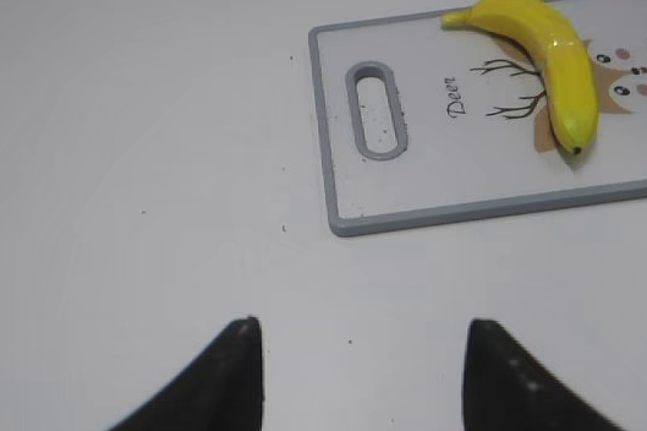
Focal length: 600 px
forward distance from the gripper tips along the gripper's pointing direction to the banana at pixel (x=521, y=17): 42.0 cm
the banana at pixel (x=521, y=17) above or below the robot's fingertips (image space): Above
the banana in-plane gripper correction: Right 13.4 cm, up 4.3 cm
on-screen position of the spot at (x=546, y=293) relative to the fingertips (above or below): Above
